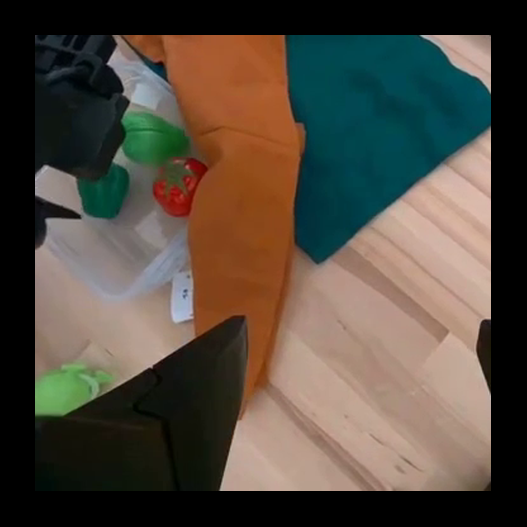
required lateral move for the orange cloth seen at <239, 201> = left
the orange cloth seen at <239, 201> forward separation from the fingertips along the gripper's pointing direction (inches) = 9
